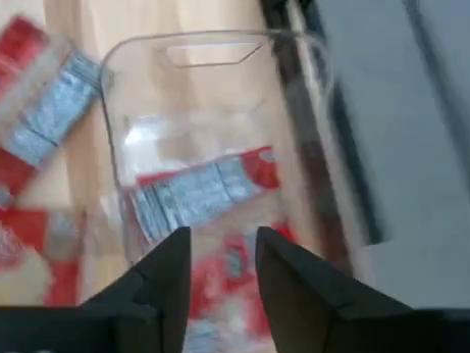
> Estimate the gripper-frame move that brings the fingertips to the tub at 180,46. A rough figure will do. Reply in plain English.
21 millimetres to the left, 70 millimetres up and 267 millimetres forward in the gripper frame.
